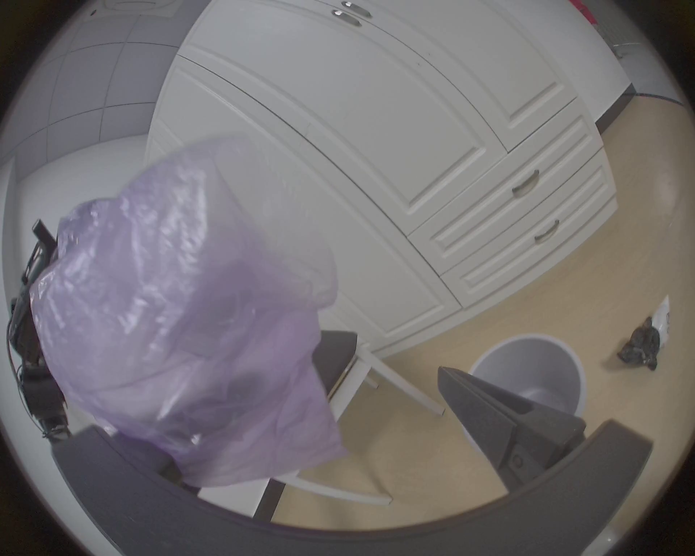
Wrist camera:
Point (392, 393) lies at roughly twenty-eight inches from the camera.
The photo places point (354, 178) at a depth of twenty inches.
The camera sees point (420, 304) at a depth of twenty-seven inches.
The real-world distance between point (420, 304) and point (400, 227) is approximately twelve inches.
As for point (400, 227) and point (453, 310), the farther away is point (453, 310).
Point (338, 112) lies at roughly sixteen inches from the camera.
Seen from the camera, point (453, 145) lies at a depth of sixteen inches.
